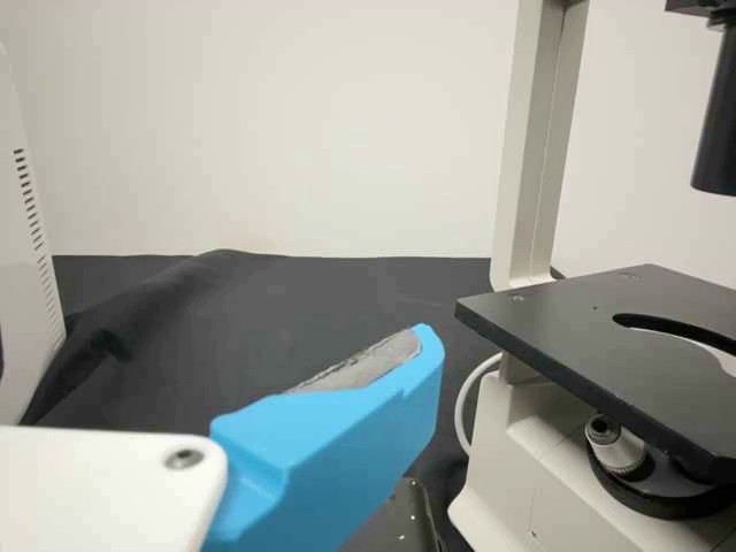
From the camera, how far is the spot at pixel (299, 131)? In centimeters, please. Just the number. 95.0
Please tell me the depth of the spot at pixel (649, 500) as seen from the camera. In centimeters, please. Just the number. 26.3
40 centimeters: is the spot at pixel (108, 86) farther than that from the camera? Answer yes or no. Yes
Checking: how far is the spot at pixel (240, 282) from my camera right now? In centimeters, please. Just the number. 90.0
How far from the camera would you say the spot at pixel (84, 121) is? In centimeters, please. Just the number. 97.9
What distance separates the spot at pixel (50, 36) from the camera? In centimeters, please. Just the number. 92.4
